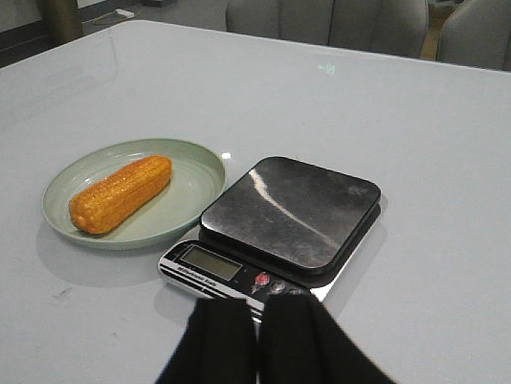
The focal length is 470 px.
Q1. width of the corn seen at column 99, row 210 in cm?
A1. ~4.6 centimetres

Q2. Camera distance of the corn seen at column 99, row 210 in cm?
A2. ~45.5 centimetres

